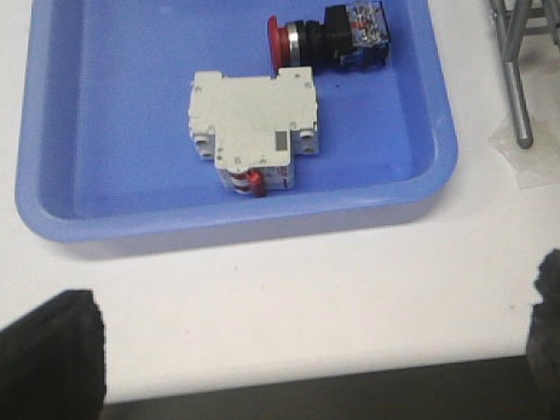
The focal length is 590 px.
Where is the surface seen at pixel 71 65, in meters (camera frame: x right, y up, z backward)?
(-0.140, 0.097, -0.409)

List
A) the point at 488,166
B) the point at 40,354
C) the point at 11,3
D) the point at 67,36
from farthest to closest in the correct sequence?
1. the point at 11,3
2. the point at 67,36
3. the point at 488,166
4. the point at 40,354

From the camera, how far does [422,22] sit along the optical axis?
0.377 metres

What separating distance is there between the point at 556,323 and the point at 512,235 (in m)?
0.272

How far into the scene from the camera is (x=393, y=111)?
38.5cm

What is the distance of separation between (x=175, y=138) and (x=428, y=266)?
18.2 centimetres

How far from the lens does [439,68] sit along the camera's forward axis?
0.362 m

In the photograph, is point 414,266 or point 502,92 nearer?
point 414,266

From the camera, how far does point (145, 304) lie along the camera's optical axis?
35.8 centimetres

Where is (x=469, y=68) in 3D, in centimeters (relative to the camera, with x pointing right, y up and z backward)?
(13.0, 9.7, -39.8)

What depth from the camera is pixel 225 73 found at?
16.11 inches

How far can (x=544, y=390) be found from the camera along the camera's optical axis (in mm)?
100

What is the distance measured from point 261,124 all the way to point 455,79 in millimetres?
144

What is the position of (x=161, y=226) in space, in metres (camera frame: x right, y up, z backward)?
(-0.067, -0.009, -0.343)

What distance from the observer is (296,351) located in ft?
1.115

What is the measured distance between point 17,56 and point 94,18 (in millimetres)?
60

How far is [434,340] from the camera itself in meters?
0.334

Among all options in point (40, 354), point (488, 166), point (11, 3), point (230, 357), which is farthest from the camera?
point (11, 3)

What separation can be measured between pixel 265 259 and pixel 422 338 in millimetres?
102

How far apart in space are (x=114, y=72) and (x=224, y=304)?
0.598 feet

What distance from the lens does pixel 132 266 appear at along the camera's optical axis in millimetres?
366

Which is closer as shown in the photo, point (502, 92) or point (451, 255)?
point (451, 255)

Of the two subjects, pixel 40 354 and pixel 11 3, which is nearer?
pixel 40 354
